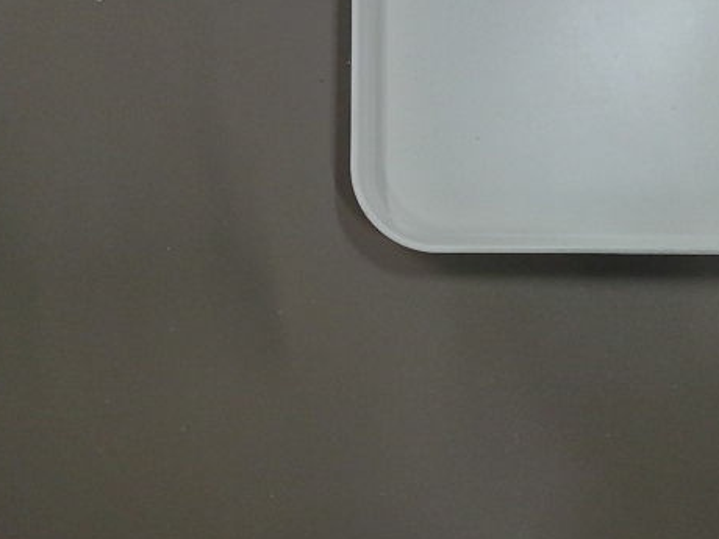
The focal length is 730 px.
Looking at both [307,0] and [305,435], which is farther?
[307,0]

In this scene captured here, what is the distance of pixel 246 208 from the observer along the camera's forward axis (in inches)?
11.73

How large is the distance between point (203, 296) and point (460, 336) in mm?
104

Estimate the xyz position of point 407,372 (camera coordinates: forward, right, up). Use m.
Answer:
(0.293, 0.019, -0.041)

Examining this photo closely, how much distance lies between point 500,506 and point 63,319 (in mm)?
186

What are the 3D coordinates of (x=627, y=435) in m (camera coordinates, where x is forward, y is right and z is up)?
(0.295, 0.109, -0.067)

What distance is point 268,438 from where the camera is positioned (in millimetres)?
286

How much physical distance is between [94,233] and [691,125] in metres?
0.26

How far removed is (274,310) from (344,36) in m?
0.12

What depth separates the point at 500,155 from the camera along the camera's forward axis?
0.31m

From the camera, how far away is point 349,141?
304mm

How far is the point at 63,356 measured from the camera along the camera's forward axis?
286 mm

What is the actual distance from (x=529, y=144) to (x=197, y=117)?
140 millimetres

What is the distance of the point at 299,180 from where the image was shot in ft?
0.99

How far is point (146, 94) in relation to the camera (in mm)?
302

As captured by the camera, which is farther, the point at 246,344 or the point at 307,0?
the point at 307,0

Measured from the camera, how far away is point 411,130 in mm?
306

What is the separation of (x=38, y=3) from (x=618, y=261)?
267 millimetres

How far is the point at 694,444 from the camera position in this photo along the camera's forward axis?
0.30m

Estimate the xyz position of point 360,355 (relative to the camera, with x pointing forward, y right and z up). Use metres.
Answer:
(0.293, 0.000, -0.034)
